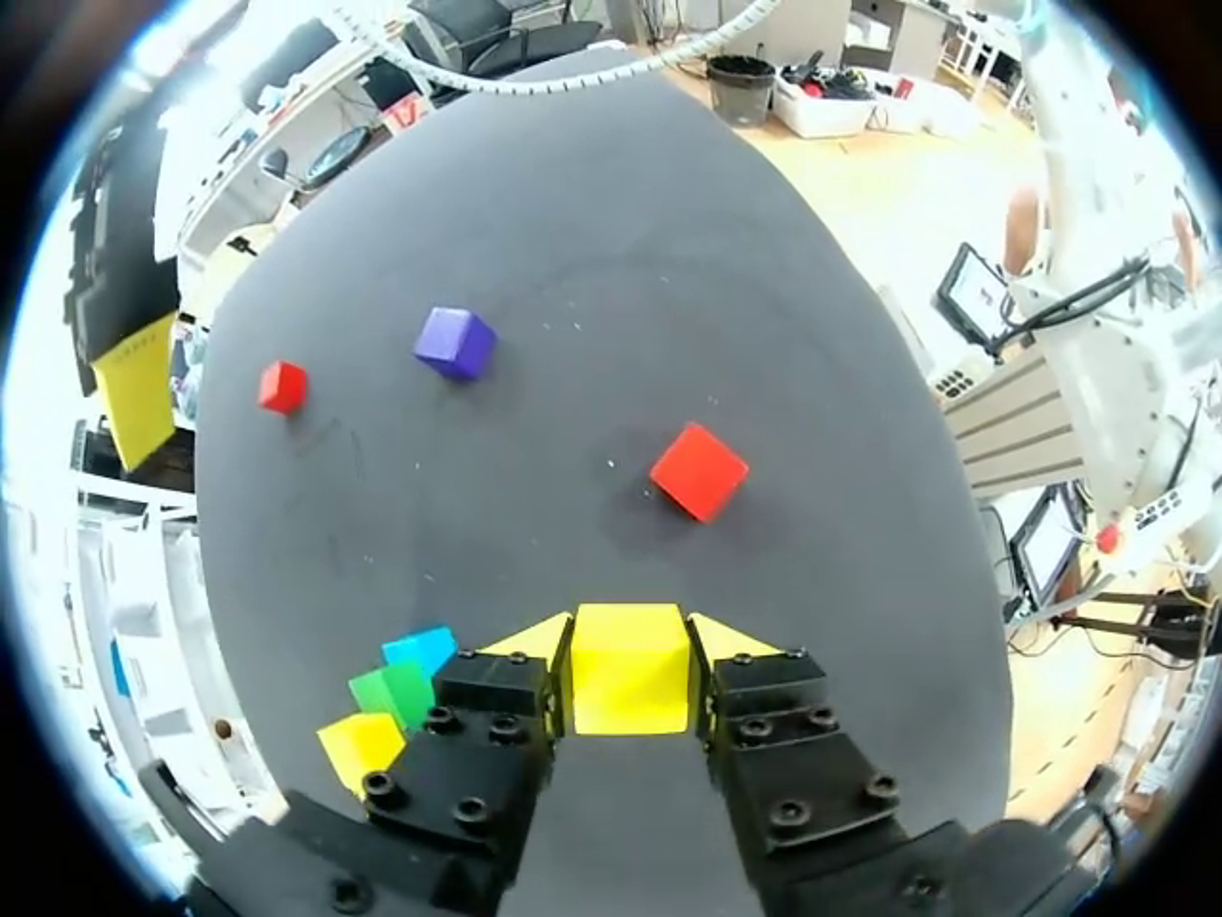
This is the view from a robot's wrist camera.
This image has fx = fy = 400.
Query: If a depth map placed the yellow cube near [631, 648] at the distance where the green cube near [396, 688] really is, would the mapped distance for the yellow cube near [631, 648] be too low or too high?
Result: Too high
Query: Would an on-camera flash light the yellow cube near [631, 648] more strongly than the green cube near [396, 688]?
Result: Yes
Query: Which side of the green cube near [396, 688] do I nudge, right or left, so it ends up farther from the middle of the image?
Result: Right
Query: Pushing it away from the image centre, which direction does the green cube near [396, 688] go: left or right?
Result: Left
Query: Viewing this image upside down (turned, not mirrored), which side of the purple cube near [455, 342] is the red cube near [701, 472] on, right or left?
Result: Left
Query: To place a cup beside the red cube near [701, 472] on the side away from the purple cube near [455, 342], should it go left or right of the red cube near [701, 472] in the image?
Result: Right
